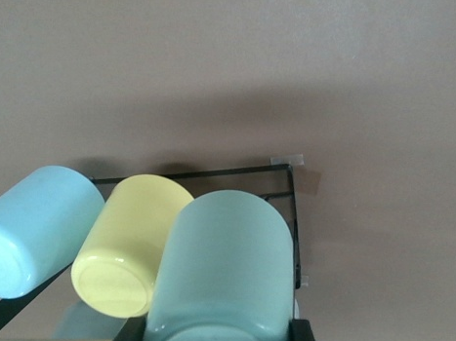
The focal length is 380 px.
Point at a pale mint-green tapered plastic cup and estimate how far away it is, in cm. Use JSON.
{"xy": [219, 312], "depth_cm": 12.8}
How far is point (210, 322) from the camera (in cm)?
12.7
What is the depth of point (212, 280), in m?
0.141
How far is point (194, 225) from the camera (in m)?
0.179
